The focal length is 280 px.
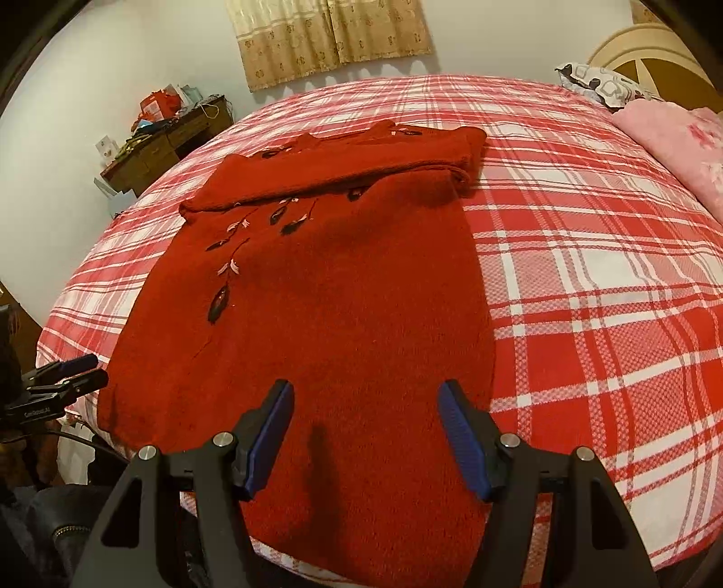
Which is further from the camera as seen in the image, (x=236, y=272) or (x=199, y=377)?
(x=236, y=272)

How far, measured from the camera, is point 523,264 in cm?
15.1

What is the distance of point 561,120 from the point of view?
33.9 centimetres

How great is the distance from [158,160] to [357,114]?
167.5 centimetres

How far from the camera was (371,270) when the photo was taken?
0.560ft

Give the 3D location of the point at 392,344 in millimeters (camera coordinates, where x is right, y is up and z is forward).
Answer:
(14, -17, 140)

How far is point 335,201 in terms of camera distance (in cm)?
23.5

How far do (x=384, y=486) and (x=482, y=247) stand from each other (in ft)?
0.49

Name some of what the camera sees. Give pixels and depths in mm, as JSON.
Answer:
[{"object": "cluttered wooden desk", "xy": [166, 140], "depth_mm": 1261}]

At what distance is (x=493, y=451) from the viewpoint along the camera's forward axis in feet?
0.22

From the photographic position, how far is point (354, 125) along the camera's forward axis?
0.41 metres

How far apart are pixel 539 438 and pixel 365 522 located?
8.2 cm

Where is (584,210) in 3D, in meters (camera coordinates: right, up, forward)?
(0.187, 0.086, 0.170)

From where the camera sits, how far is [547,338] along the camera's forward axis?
0.12m

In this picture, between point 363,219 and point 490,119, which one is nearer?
point 363,219

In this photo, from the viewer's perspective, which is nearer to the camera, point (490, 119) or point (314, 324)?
point (314, 324)

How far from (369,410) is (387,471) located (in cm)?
2.9

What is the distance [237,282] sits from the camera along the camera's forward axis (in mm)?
192
